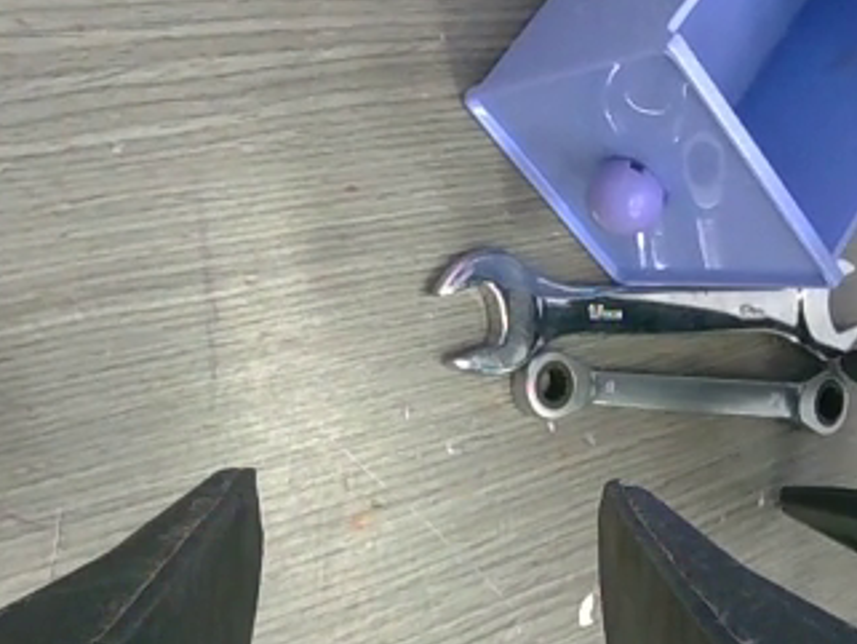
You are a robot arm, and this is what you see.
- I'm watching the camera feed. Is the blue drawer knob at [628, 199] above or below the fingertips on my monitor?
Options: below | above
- above
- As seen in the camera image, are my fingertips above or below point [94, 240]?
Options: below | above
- below
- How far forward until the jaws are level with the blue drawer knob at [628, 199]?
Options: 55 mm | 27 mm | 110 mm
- 110 mm
